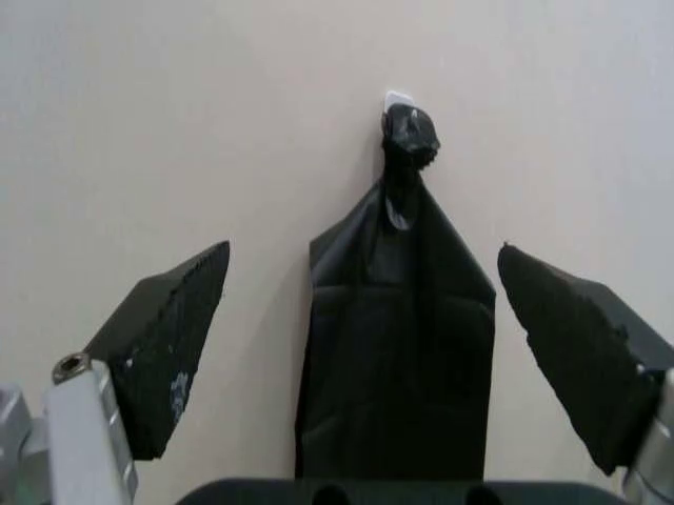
**is the spot at <105, 168> further away than 20 cm from cam**
yes

**Find the depth of the spot at <439, 103>. Measure in centimetres. A rough figure will do.**
around 52 cm

**Report the depth value at the spot at <24, 376>. Measure in centimetres. A rough figure will do.**
around 33 cm

**The spot at <288, 451> vs the spot at <21, 233>: is the first one nearer the camera?**
no

**Depth to the spot at <98, 107>, please. Measure in centimetres. A rough figure will do.**
around 35 cm

**Range to the spot at <350, 379> (centimetres)? A rough figure will do.**
around 43 cm

